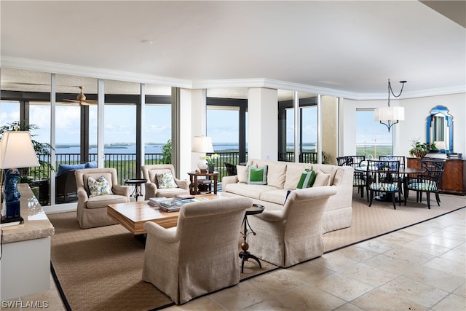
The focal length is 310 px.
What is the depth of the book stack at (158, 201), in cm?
443.0
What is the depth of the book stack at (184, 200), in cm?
439.8
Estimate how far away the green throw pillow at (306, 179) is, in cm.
494.1
